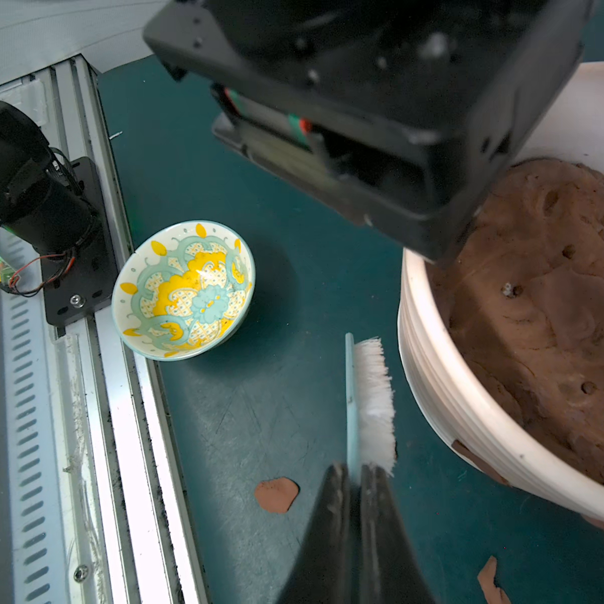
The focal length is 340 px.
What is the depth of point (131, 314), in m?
0.308
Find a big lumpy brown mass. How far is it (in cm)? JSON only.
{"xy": [594, 313], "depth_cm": 19.0}
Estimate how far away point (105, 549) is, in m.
0.275
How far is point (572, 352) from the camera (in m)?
0.187
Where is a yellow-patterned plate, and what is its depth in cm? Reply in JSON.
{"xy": [184, 284], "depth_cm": 35.1}
